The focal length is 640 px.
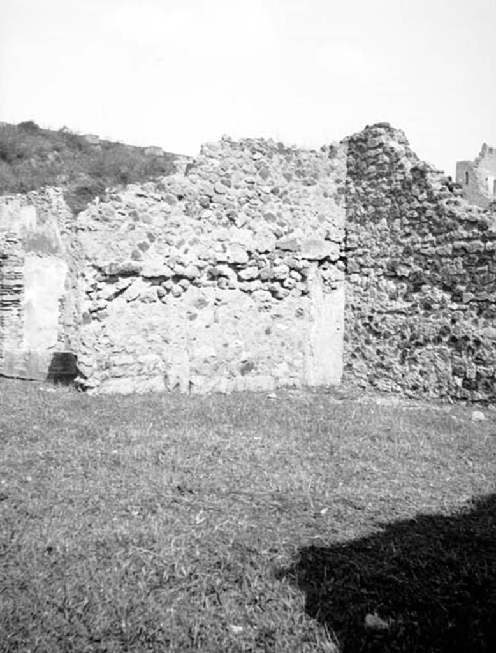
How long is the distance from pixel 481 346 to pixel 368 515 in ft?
13.6

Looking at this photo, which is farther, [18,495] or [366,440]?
[366,440]

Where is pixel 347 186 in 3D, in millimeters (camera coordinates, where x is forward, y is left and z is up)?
(9000, -1402, 1980)

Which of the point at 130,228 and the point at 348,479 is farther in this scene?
the point at 130,228

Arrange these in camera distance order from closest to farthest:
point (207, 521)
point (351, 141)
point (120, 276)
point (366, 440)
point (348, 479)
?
point (207, 521) < point (348, 479) < point (366, 440) < point (120, 276) < point (351, 141)

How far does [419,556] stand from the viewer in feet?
11.3

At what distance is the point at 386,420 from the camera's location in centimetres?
650

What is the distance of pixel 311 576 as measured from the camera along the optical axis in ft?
10.4

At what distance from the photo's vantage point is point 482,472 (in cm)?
505

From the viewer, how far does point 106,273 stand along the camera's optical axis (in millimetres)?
7402

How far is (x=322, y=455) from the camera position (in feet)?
17.2

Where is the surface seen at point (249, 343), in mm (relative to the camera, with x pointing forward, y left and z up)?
(8320, -21, -221)

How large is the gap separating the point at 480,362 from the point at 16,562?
5.89 metres

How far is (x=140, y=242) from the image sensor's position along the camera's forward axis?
7.61m

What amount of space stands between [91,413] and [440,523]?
3.77 meters

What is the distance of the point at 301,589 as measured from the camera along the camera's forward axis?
3039 mm

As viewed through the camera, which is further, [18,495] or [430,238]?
[430,238]

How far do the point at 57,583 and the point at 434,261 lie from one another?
6.31m

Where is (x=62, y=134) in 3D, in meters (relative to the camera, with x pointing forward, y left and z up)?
(28.05, 8.16, 8.45)

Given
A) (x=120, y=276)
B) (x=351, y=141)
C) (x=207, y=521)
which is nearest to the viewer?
(x=207, y=521)

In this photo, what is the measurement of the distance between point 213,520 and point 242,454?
132cm

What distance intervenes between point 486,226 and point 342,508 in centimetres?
468

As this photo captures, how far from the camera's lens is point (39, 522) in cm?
365
